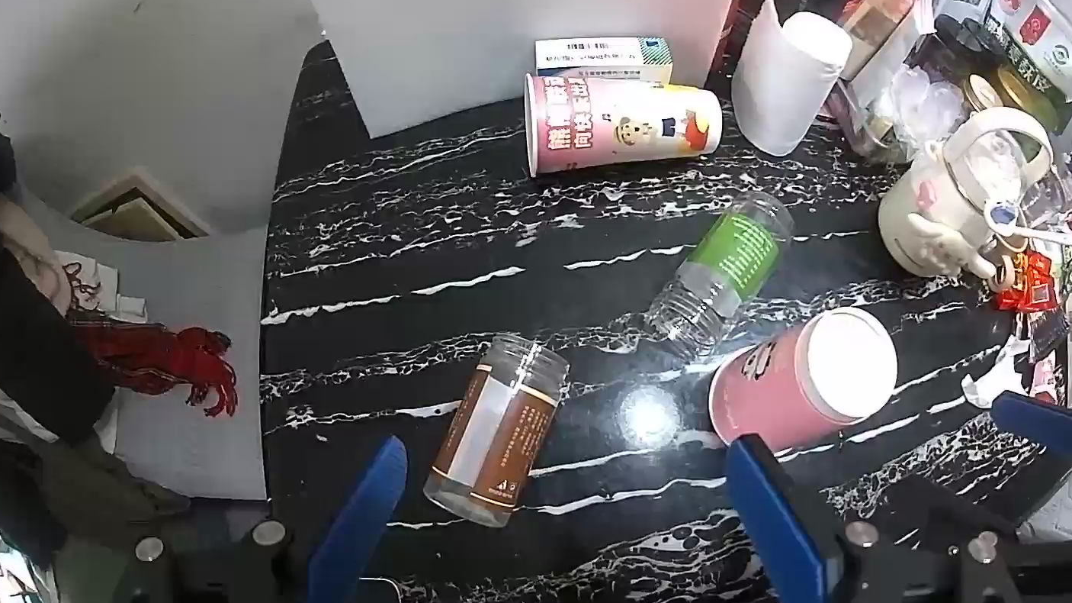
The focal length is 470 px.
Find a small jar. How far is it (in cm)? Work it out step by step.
Pixel: (501, 421)
Edges: (456, 412), (539, 447)
Span in the image = √((539 − 456)² + (447 − 412)²) = 90 px
True span ≈ 5.7 cm
Distance = focal length × true span ÷ span in the image = 470 × 5.7 ÷ 90 = 29.8 cm
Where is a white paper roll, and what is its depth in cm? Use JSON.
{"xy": [789, 66], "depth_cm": 32.0}
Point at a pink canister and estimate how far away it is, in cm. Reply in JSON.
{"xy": [827, 373], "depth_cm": 20.7}
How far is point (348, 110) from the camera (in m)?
0.45
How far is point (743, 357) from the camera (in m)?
0.30
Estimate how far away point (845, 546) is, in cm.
6.9
